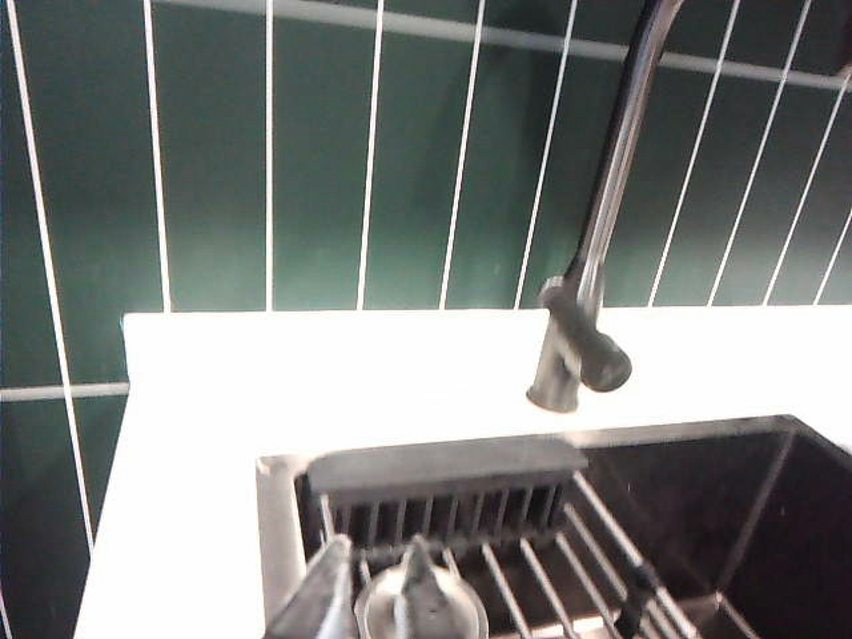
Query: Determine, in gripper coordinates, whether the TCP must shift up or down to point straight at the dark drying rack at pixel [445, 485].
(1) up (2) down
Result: 2
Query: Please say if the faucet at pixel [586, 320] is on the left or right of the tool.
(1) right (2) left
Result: 1
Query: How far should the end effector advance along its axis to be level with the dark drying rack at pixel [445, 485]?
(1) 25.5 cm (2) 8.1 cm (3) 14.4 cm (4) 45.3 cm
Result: 1
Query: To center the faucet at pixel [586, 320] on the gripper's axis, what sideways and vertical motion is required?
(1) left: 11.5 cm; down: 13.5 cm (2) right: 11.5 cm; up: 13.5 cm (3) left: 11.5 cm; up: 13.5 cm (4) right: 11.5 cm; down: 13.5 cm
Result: 4
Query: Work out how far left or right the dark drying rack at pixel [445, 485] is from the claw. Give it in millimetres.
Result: right: 12 mm
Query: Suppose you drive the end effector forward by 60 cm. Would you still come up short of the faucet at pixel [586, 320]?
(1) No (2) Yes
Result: 1
